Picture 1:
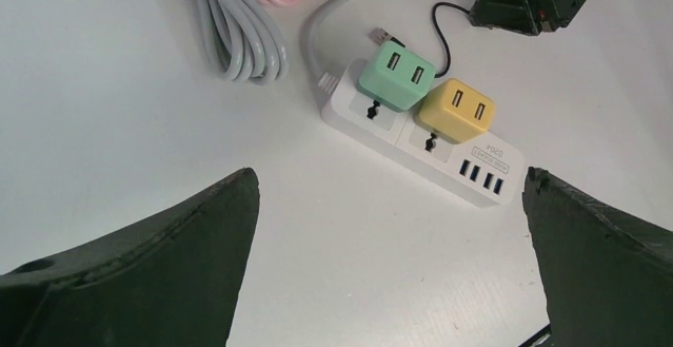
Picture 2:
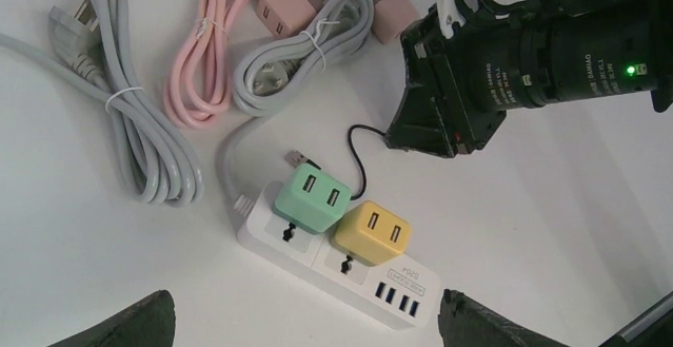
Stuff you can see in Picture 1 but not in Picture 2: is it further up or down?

down

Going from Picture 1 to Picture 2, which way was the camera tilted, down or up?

up

